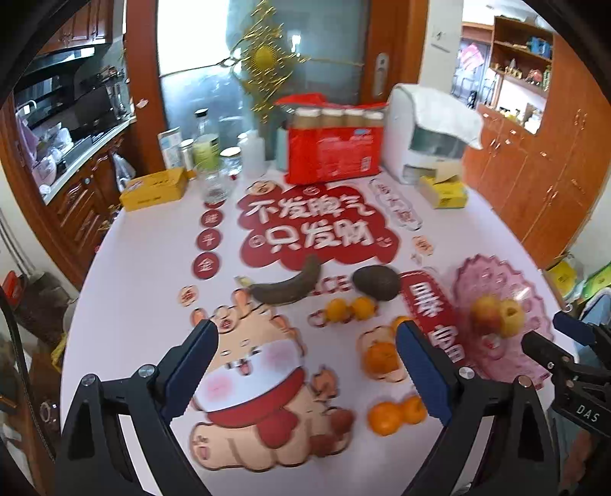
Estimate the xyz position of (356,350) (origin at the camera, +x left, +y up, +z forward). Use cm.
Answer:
(-7.3, -12.9, 30.8)

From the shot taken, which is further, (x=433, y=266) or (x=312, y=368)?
(x=433, y=266)

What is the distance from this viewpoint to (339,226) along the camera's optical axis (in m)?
0.480

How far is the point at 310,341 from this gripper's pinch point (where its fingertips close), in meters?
0.202

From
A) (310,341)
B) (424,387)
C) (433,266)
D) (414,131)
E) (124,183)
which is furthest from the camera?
(124,183)

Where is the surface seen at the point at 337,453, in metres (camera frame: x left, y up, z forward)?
(-0.041, -0.237, 0.210)

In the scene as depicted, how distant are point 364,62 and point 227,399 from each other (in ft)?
2.784

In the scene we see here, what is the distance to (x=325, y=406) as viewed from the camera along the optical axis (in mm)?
254

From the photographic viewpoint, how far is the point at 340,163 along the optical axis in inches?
22.13

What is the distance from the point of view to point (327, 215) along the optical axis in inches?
19.83

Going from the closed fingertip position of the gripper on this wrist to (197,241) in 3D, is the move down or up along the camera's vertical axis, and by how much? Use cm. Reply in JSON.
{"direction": "up", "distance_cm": 6.9}

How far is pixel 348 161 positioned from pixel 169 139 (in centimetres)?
51.0

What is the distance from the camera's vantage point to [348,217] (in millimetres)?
503

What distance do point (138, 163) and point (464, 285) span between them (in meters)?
2.391

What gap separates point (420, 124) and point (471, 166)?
1937mm

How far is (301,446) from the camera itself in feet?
0.710

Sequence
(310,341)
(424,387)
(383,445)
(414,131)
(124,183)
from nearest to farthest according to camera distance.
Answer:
(424,387) → (383,445) → (310,341) → (414,131) → (124,183)

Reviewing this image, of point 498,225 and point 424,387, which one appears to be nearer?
point 424,387

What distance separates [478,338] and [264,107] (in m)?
0.765

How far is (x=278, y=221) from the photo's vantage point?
48.1 centimetres

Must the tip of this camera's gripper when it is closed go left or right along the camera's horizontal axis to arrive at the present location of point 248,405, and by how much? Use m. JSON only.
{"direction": "left", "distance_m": 0.070}

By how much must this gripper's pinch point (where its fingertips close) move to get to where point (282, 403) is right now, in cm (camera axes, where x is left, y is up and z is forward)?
(2.7, -14.7, 12.3)

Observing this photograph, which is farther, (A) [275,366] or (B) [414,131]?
(B) [414,131]

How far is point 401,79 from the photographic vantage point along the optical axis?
0.522 metres

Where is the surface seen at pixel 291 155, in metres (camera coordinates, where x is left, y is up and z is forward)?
(0.029, 0.243, 0.516)

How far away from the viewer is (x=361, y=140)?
539mm

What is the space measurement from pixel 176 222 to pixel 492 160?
2.332m
